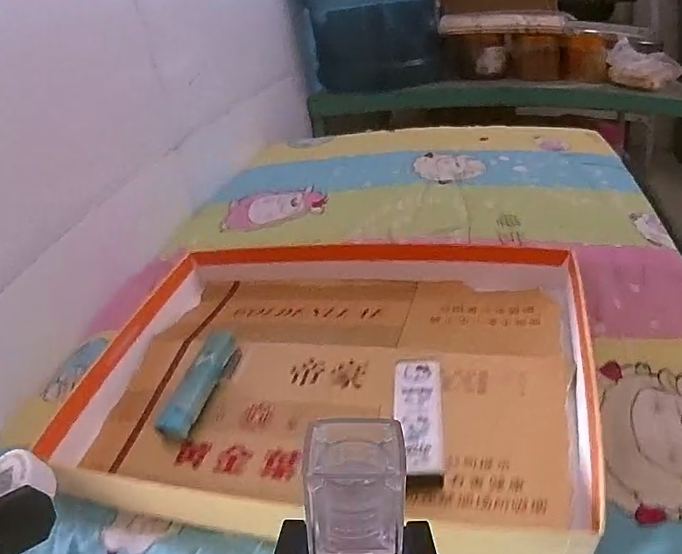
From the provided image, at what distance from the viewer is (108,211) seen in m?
0.491

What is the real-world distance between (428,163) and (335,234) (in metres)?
0.203

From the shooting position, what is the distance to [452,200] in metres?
0.527

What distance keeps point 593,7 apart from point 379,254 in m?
1.963

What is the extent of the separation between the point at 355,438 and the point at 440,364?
0.669 ft

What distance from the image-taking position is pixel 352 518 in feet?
0.330

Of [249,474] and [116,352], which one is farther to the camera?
[116,352]

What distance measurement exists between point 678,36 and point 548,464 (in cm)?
213.9

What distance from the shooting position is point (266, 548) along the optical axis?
0.737 feet

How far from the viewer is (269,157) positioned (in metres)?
0.772

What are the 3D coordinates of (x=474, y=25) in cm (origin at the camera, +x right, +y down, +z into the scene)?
(25.5, -51.5, 98.0)

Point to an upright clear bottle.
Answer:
(355, 497)

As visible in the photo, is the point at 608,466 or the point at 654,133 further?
the point at 654,133

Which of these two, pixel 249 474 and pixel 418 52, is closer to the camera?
pixel 249 474

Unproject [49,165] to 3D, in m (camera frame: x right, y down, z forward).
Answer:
(-0.248, -0.108, 0.414)

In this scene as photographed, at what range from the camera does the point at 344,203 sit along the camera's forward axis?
0.561 metres

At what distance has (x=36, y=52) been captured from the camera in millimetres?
390

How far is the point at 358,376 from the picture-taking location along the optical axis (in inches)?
12.33
